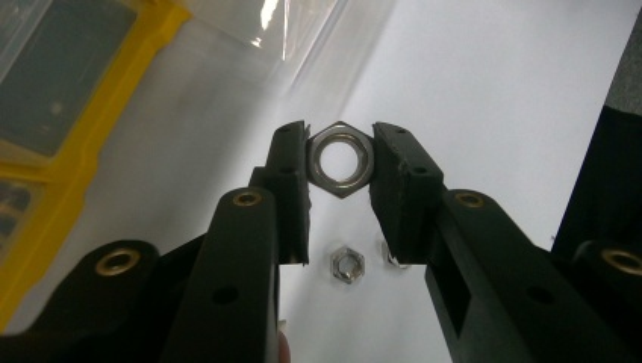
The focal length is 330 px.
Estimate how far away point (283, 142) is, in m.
0.10
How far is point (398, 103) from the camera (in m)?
0.24
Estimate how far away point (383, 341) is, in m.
0.22
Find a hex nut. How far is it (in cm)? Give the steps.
Pixel: (349, 260)
Opposite edges: (348, 248), (348, 283)
Size in the image = 283 − 248 = 35 px
Physical size ≈ 2.2 cm
Distance = focal length × physical size ÷ size in the image = 330 × 2.2 ÷ 35 = 20.7 cm
